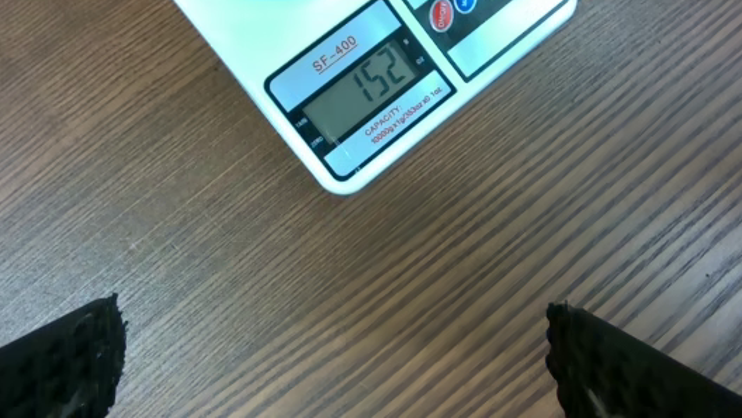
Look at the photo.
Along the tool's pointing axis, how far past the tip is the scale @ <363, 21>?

approximately 0.14 meters

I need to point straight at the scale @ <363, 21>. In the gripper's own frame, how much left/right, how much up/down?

right 0.01 meters, up 0.04 meters

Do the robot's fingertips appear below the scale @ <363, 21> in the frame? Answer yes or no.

yes

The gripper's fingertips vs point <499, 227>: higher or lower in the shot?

lower

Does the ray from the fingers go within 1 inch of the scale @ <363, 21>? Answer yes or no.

no

